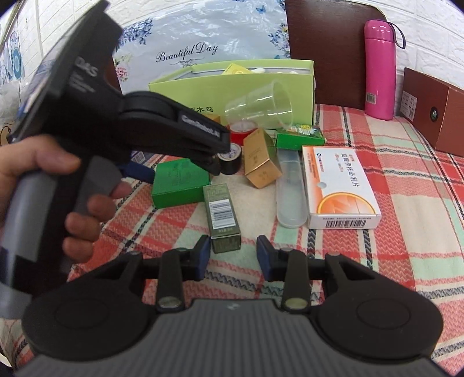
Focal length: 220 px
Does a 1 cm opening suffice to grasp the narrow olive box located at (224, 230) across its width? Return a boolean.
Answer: false
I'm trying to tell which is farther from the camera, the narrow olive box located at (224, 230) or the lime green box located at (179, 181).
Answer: lime green box
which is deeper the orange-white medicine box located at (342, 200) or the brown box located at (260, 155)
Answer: brown box
